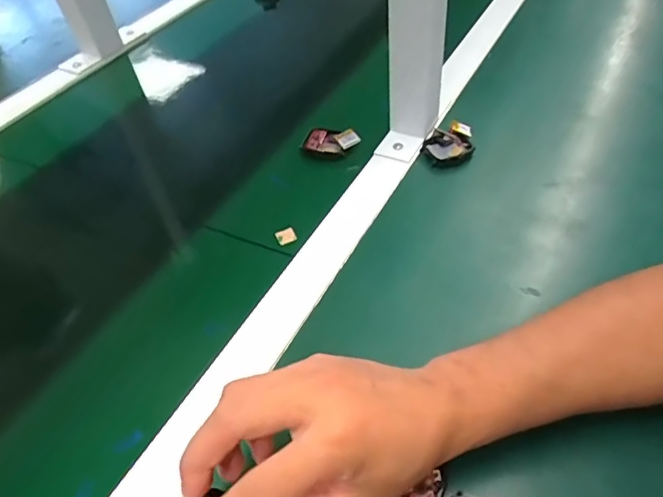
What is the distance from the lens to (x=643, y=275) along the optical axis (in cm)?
31.5

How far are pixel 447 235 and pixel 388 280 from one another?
0.063m

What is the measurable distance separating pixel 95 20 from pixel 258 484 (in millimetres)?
620

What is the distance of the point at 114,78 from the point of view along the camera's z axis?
2.377 feet

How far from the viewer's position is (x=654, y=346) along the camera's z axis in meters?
0.279

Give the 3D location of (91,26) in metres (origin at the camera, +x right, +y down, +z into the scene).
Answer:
(-0.283, -0.262, 0.654)

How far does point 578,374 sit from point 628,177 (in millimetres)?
270

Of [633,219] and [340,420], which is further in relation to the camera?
[633,219]

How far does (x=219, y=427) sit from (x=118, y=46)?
60.4cm

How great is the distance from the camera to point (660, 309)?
289 millimetres

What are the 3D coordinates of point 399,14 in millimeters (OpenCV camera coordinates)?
(62, -206, 462)

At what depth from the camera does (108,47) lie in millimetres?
677

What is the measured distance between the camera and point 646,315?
0.942ft

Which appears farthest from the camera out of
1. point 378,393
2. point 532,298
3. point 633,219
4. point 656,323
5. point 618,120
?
point 618,120

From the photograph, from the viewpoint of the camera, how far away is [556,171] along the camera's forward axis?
18.74 inches

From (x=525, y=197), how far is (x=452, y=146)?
0.090 m

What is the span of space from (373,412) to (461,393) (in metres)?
0.058

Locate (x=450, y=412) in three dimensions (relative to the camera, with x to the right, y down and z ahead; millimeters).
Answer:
(63, 86, 264)

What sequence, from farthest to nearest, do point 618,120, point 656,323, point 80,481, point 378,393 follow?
point 80,481
point 618,120
point 656,323
point 378,393

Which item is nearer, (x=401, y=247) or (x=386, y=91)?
(x=401, y=247)

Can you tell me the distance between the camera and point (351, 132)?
513 millimetres

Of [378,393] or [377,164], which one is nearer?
[378,393]

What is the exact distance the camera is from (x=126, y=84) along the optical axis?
2.410ft
